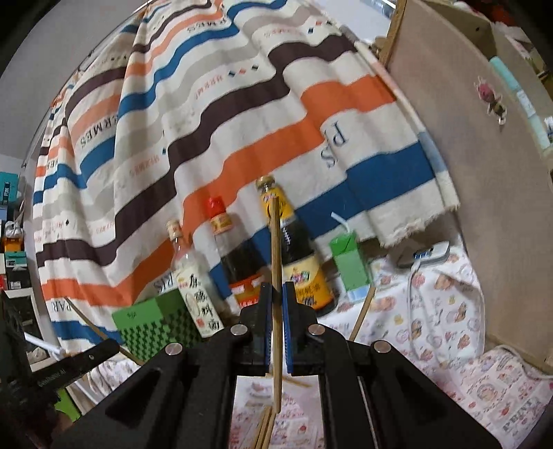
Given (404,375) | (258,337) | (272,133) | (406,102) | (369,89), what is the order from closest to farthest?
(404,375) < (258,337) < (406,102) < (369,89) < (272,133)

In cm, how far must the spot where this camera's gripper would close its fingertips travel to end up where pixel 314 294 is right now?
20.3

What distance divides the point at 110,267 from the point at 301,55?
2.123 ft

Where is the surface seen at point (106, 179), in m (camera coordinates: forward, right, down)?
(0.426, -0.464, -0.145)

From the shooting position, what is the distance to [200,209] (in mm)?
390

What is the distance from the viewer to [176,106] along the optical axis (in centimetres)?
39.7

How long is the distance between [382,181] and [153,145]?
20.21 inches

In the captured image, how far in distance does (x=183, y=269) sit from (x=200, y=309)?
0.266ft

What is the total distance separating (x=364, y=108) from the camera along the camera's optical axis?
0.890 feet

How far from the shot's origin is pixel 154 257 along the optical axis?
0.440m

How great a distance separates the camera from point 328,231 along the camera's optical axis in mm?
372

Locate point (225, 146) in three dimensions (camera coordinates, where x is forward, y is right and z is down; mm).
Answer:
(358, -94, -157)

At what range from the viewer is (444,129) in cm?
19.9

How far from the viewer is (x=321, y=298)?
315mm

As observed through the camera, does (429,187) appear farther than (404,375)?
Yes

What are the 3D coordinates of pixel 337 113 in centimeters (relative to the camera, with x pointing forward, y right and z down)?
(25.7, 8.6, -16.9)

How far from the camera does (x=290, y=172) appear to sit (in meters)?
0.362

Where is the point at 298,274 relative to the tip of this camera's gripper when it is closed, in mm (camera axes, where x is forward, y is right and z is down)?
(189, 32, 27)

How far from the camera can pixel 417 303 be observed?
272 mm

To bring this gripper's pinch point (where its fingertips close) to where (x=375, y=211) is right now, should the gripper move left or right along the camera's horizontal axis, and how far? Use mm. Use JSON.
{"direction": "right", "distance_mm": 130}

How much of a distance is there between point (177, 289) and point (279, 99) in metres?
0.432

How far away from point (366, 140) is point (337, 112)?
58mm

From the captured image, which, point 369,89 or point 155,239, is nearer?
point 369,89

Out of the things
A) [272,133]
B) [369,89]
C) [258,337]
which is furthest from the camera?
[272,133]

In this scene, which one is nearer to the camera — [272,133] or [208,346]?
[208,346]

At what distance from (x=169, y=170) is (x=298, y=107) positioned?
1.080 ft

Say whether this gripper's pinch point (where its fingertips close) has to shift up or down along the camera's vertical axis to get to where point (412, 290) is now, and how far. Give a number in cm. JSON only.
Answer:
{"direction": "down", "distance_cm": 5.5}
